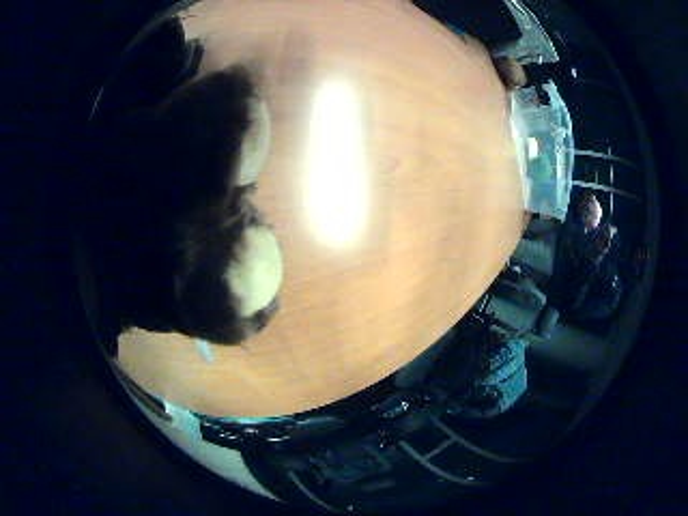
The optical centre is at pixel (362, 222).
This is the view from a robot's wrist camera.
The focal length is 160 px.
Say whether the surface at (280, 198) sits closer to the lens than the surface at (325, 291) does. -> Yep.
From where this photo was taken, how far away is the surface at (317, 336)? A rough figure will do. -> About 12 cm.
What's the range from the camera to the surface at (360, 168)? A rough figure will do. -> About 11 cm.
depth of the surface at (304, 310)
A rough figure will do. -> About 11 cm.
